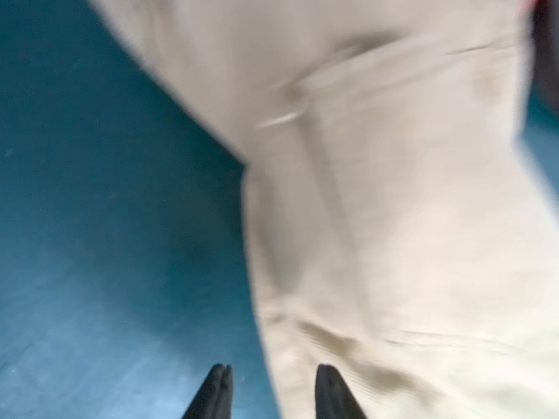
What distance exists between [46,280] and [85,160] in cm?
4.4

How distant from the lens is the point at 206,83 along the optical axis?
12.2 cm

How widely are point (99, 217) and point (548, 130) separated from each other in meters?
0.28

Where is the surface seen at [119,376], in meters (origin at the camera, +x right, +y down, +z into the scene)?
(-0.065, 0.063, 0.114)

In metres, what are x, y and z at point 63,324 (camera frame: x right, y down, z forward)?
(-0.083, 0.041, 0.107)

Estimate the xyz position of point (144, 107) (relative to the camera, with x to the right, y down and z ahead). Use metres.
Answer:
(-0.055, -0.038, 0.118)

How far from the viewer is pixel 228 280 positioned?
0.423 ft

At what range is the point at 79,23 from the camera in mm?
110

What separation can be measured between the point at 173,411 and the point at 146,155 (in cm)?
10.3

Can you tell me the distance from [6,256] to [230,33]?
116 millimetres

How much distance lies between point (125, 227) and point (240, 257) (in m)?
0.05

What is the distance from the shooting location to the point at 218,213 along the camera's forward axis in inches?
5.02

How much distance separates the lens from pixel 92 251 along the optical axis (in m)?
0.11

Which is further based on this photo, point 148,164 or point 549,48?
point 549,48

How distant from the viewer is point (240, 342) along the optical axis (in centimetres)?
13.1

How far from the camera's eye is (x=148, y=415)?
4.61 inches

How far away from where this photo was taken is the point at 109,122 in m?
0.11

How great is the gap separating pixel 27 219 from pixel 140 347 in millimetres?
62

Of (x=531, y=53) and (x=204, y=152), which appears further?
(x=531, y=53)

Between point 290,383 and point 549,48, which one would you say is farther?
point 549,48

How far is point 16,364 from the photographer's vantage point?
0.336 feet
